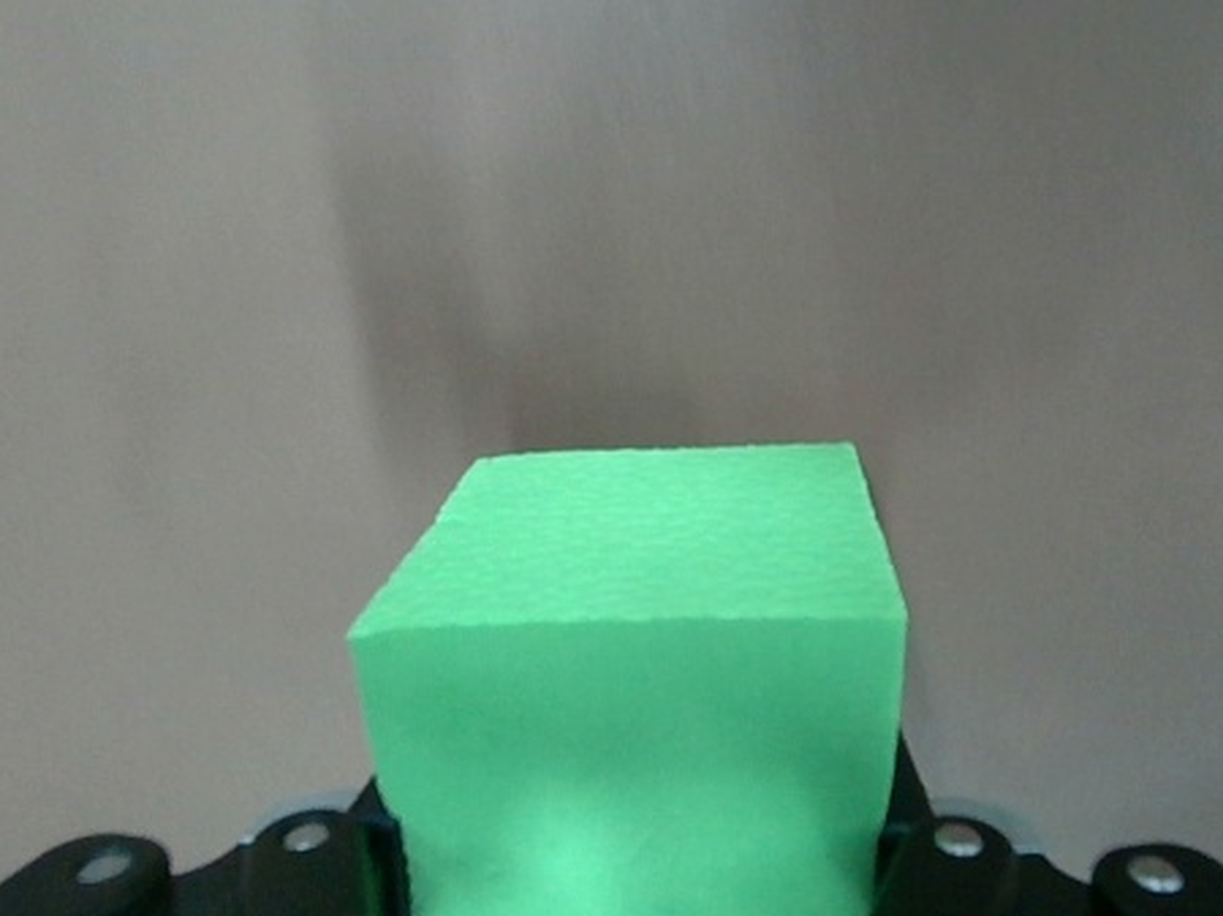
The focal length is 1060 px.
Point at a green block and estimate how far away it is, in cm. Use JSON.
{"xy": [629, 667], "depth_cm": 11.0}
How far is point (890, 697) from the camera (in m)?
0.11
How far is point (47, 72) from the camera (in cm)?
18.7
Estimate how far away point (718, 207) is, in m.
0.18
